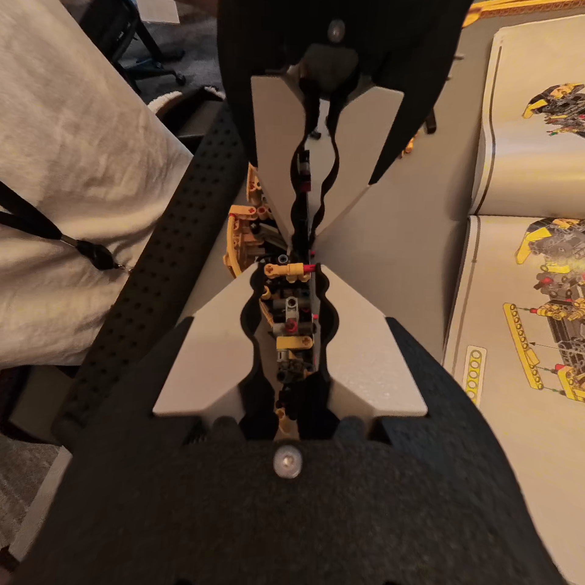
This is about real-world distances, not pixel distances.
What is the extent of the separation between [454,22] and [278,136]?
0.075 metres

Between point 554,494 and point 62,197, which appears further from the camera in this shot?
point 62,197

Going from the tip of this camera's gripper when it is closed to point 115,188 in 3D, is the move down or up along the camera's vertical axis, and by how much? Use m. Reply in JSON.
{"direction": "up", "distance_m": 0.114}

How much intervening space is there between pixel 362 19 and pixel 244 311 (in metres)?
0.113

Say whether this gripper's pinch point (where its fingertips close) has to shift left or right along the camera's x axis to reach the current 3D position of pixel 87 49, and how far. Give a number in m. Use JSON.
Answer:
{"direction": "left", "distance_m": 0.221}

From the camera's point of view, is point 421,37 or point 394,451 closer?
point 394,451

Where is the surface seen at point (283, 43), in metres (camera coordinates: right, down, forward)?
(-0.004, -0.098, 0.097)

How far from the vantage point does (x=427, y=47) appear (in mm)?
92

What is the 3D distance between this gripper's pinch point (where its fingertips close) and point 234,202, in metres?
0.234

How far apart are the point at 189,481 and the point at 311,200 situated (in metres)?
0.298

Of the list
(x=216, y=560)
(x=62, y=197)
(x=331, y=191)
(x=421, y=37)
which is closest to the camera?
(x=216, y=560)

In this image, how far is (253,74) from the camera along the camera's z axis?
105 millimetres

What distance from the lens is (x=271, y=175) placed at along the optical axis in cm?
13.5

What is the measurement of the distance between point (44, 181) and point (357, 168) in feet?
1.047

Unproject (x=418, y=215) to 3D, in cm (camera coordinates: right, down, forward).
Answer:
(13.1, -8.0, 25.6)

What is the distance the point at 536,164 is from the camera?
20.3 cm

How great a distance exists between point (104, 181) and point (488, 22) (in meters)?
0.509

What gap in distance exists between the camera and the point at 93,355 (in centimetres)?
30.6

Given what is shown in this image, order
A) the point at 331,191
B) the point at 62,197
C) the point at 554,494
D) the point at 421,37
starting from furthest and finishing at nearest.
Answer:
the point at 62,197 → the point at 554,494 → the point at 331,191 → the point at 421,37

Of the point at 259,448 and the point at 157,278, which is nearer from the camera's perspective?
the point at 259,448

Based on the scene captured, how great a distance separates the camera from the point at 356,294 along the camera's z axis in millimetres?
105

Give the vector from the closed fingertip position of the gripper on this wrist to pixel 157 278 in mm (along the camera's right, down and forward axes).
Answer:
(-172, -3, 161)

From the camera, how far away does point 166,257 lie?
32.0 cm

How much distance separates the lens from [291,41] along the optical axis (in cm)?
9.5

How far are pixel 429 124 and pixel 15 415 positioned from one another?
68.5 centimetres

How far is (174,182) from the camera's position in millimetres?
374

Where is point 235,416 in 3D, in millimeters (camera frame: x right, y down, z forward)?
(-17, 36, 72)
